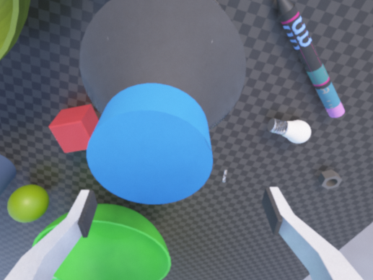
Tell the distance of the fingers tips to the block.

about 5 inches

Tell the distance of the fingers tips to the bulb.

about 6 inches

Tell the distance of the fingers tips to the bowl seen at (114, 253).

about 11 inches

